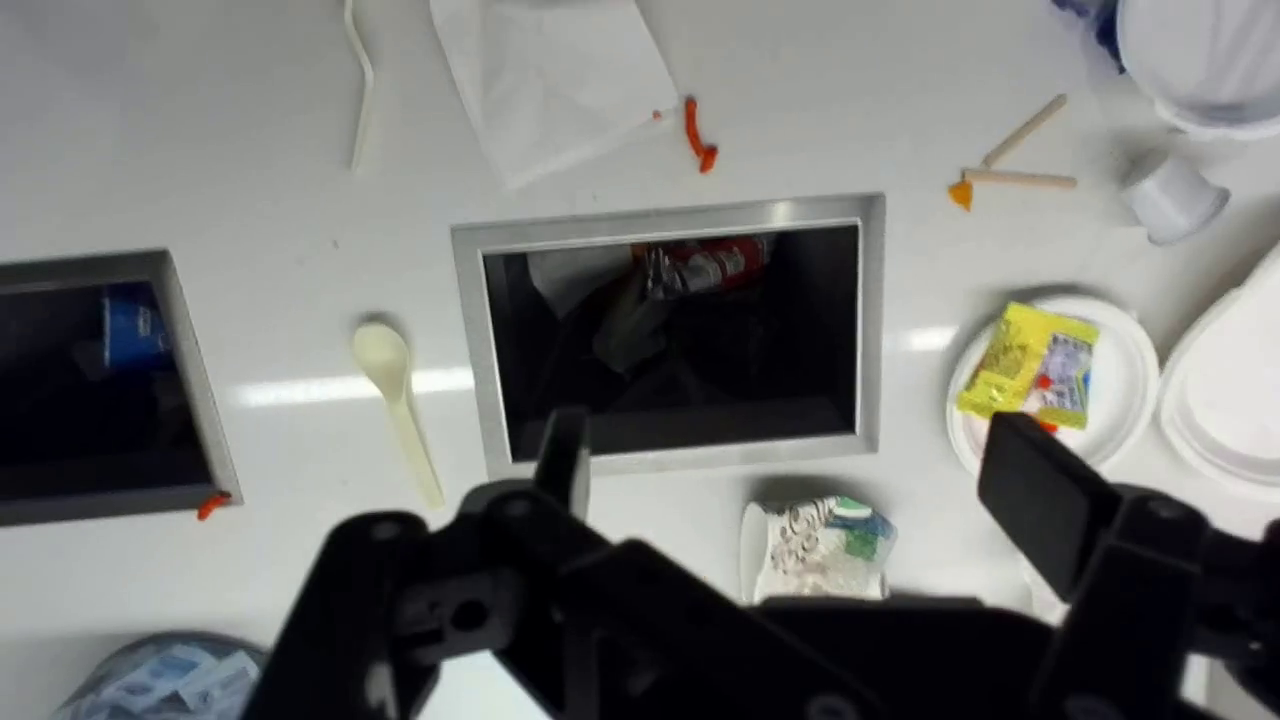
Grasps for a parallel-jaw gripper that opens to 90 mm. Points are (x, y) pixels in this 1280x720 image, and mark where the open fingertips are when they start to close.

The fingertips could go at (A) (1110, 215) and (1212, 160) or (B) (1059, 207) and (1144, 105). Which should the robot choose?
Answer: A

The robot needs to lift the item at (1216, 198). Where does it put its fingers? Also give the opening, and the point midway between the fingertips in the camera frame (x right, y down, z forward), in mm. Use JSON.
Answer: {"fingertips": [[1112, 221], [1208, 159]], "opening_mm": 68, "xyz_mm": [336, -112, 479]}

